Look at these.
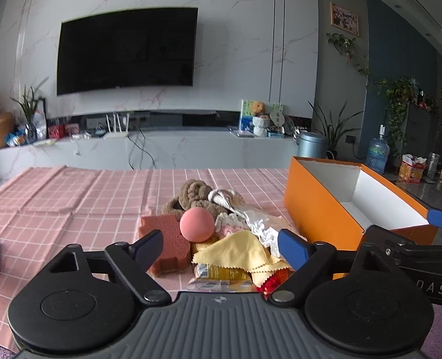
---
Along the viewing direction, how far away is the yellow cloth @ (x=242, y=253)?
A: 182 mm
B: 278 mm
B
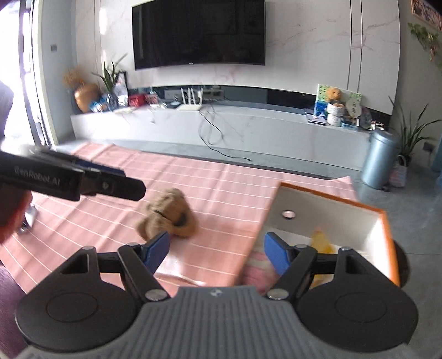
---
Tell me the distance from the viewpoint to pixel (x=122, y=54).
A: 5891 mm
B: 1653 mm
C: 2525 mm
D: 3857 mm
B
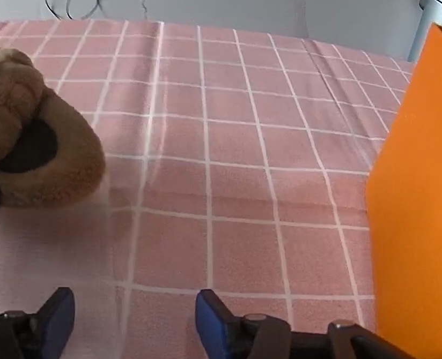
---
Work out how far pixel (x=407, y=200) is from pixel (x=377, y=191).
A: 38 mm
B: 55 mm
A
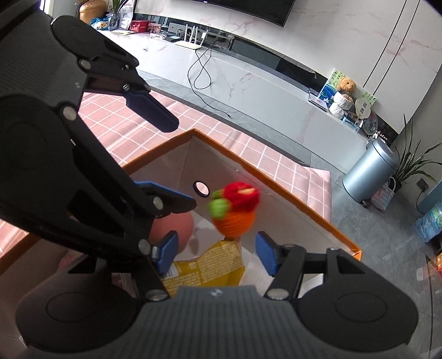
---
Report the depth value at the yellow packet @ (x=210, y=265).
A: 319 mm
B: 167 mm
B
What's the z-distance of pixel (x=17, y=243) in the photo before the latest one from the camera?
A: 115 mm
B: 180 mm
B
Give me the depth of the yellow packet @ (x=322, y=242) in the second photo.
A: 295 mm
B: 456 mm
A
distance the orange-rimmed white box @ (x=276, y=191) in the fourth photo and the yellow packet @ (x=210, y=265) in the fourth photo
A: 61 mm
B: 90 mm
B
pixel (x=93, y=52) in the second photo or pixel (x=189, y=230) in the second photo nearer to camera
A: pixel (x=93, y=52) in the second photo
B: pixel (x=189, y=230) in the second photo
B
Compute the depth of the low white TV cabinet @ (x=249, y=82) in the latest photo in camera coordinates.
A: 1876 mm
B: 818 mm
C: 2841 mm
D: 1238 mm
D
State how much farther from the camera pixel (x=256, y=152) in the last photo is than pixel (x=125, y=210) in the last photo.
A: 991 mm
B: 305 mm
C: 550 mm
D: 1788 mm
B
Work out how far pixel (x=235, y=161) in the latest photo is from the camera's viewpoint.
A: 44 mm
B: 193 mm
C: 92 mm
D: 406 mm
B
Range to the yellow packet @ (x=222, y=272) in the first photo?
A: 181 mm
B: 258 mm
B
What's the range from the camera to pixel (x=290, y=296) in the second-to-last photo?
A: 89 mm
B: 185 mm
B
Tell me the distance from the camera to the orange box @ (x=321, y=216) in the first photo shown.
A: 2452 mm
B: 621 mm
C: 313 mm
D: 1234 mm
C
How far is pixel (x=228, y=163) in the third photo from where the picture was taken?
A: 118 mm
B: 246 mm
B
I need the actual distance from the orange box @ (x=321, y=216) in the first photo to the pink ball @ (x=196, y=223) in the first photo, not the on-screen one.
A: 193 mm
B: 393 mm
A
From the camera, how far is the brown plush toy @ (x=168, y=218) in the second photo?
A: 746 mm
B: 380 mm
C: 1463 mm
B
